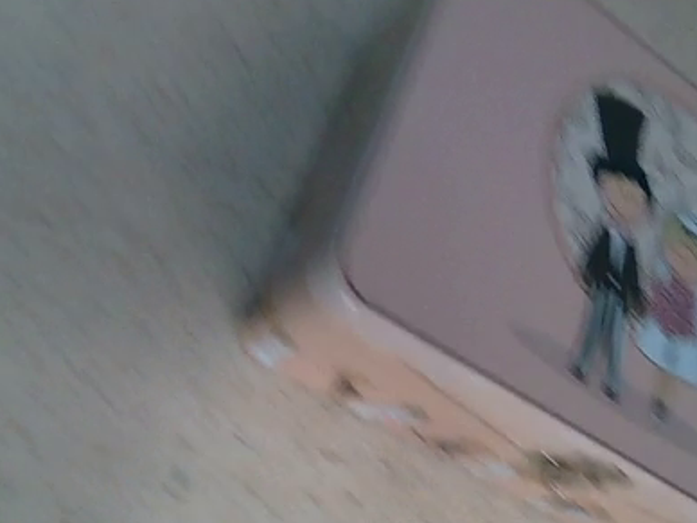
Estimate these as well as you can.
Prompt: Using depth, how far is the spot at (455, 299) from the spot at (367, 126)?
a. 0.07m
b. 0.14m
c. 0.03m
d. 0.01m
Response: a

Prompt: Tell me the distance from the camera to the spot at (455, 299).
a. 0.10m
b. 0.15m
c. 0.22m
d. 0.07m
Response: c

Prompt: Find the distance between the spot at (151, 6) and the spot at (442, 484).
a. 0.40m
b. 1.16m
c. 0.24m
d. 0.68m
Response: c

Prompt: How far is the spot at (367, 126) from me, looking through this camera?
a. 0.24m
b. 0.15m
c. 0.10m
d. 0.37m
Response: a

